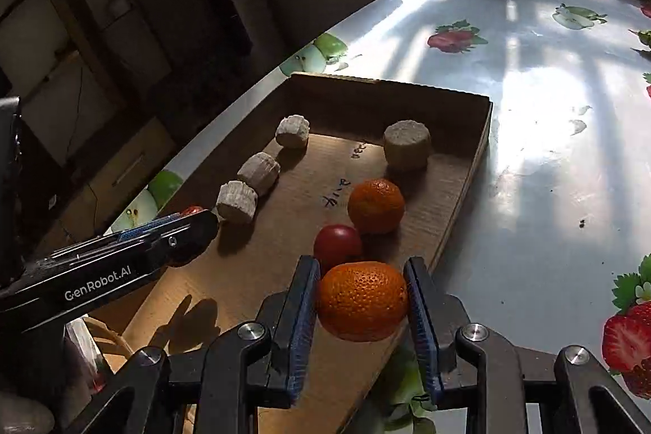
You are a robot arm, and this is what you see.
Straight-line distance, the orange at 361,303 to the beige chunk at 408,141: 15.2 centimetres.
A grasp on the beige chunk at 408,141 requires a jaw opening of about 3.3 centimetres.
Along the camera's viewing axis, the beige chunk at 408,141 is 23.7 centimetres out.
